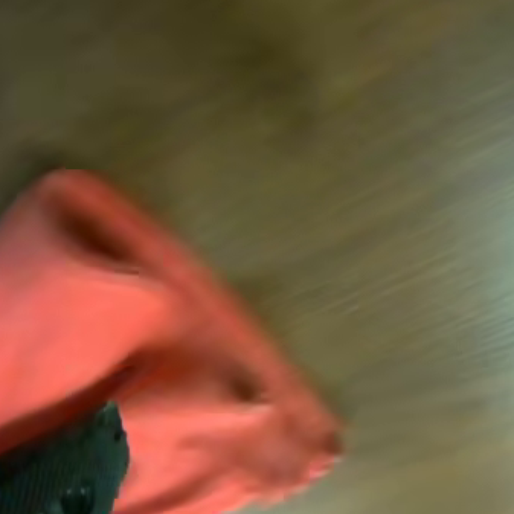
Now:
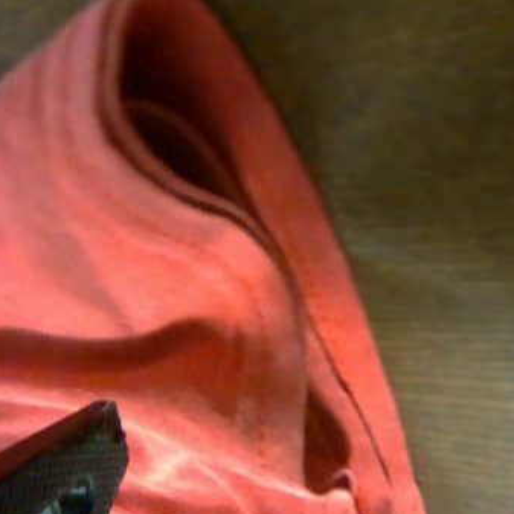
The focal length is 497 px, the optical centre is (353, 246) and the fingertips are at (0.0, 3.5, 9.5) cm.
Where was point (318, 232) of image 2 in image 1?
[197, 267]
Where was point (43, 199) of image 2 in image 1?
[25, 310]
